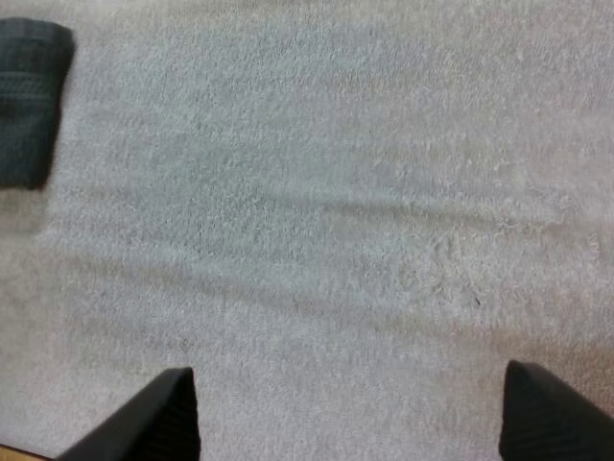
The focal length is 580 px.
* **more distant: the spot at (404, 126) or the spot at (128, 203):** spot at (128, 203)
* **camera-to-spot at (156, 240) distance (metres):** 0.453
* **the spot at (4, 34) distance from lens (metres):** 0.525
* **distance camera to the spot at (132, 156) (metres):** 0.478
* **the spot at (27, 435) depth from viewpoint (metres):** 0.459
